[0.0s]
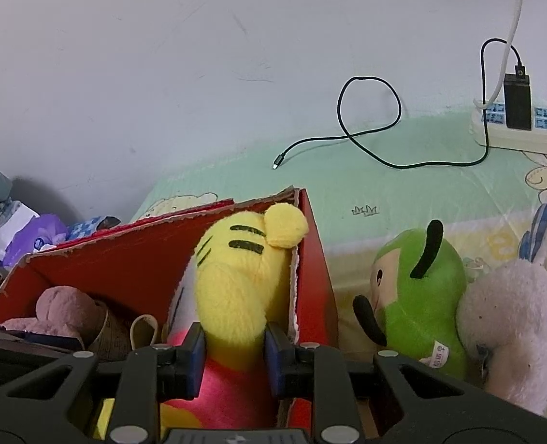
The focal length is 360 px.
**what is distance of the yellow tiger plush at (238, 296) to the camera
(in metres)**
0.14

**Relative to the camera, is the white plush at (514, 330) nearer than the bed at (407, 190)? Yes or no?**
yes

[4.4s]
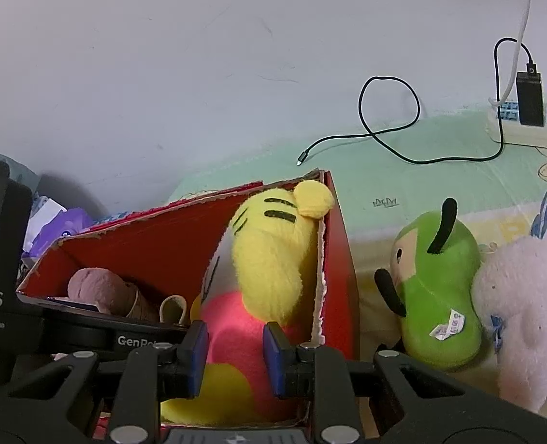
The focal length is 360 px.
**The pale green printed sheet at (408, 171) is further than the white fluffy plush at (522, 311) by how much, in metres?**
0.29

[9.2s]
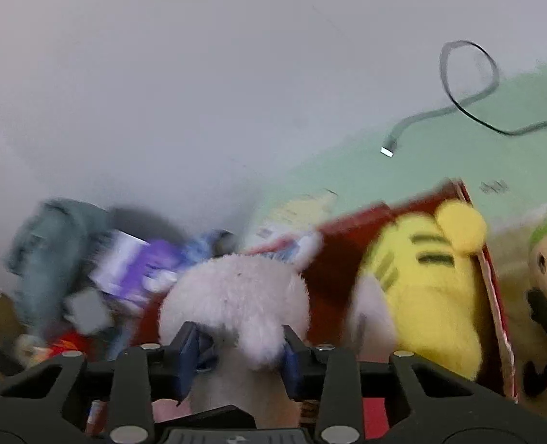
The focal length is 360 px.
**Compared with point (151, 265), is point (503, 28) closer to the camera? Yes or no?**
yes

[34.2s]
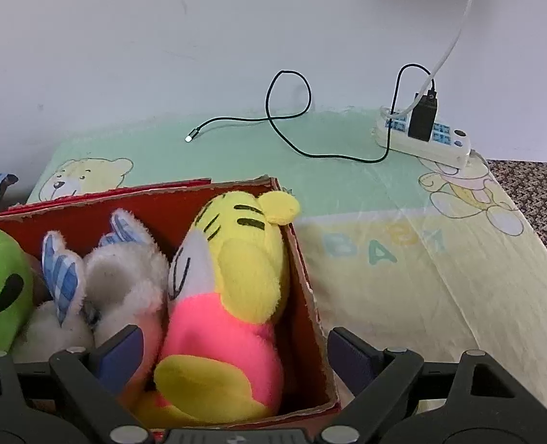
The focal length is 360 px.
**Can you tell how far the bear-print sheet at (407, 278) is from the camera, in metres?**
0.39

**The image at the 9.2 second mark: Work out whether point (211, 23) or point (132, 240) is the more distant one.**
point (132, 240)

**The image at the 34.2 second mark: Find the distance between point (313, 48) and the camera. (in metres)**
0.59

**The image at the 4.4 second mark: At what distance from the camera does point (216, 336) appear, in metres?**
0.15

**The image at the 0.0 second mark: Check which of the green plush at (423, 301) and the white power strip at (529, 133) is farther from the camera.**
white power strip

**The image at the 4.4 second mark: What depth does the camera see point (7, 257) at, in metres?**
0.12

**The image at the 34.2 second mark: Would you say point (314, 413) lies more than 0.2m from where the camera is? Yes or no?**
no

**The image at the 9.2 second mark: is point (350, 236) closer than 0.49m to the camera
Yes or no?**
yes

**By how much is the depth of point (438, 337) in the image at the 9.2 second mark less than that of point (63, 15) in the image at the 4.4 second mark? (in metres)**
0.44

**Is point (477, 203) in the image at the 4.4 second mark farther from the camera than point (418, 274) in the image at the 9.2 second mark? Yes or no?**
yes

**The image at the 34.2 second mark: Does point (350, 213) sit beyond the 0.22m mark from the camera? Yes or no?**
yes

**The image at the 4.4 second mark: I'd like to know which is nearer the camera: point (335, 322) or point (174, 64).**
point (335, 322)

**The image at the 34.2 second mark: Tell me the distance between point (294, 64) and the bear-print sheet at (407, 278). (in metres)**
0.42

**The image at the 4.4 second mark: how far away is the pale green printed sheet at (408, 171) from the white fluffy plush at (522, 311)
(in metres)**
0.32

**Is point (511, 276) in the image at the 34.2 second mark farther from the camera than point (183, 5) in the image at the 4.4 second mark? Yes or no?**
no

